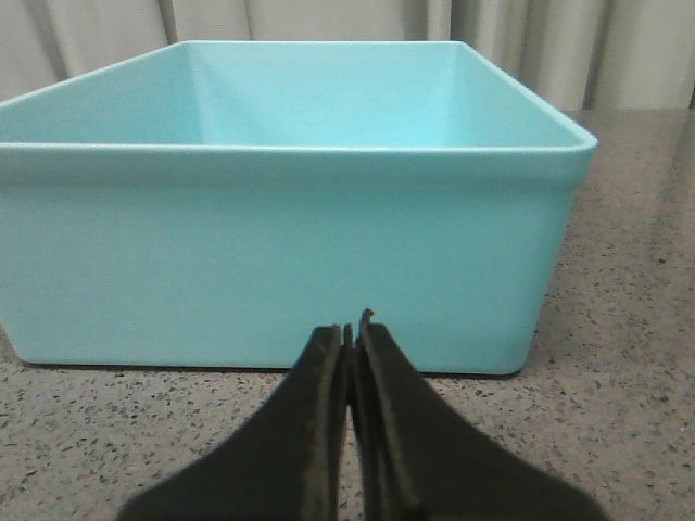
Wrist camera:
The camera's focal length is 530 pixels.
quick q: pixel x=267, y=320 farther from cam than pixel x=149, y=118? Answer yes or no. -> No.
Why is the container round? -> The container isn't round; it's rectangular.
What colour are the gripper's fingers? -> The gripper's fingers are black.
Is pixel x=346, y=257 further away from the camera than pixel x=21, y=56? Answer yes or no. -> No.
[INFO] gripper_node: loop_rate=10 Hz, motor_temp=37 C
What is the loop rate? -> The loop rate is 10 Hz.
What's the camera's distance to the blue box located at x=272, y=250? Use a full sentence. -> From where the picture was taken, the blue box located at x=272, y=250 is about 19.2 cm away.
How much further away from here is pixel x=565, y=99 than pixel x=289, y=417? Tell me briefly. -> Depth-wise, pixel x=565, y=99 exceeds pixel x=289, y=417 by 59.0 cm.
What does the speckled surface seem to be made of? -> Stone, perhaps granite
